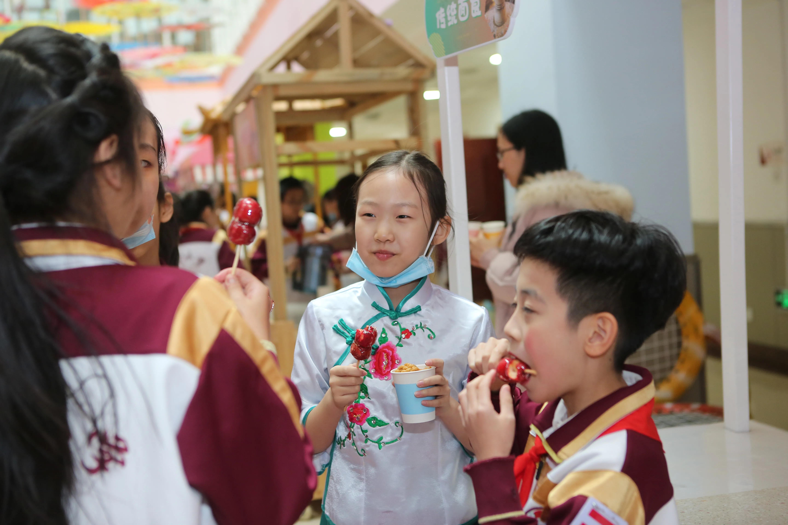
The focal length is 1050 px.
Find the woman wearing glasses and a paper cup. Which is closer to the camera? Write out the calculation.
Woman wearing glasses: at (537, 197), depth ≈ 293.8 cm
Paper cup: at (408, 396), depth ≈ 182.5 cm
Depths: 182.5 < 293.8
Closer to the camera: paper cup
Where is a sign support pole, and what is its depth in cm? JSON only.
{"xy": [454, 174], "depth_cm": 254.8}
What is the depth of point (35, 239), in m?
1.50
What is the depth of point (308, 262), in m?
3.82
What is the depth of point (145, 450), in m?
1.50
